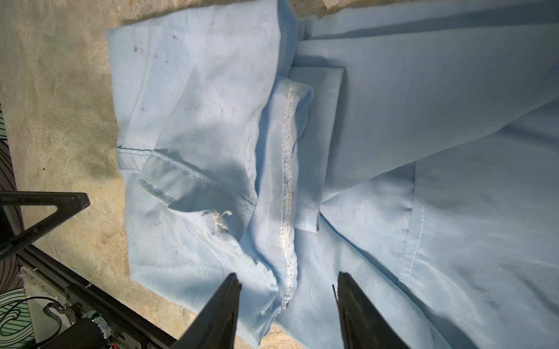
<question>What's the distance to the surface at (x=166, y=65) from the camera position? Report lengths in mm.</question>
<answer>~155 mm.</answer>
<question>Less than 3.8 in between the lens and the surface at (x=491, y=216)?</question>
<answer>No.</answer>
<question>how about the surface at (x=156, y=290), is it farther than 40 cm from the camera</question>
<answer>No.</answer>
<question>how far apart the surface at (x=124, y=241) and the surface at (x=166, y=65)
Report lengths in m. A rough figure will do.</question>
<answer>~0.26 m.</answer>
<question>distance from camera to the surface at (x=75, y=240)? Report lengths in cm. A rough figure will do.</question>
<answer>~34 cm.</answer>
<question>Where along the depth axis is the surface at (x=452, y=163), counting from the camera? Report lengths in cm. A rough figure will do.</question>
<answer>~13 cm.</answer>
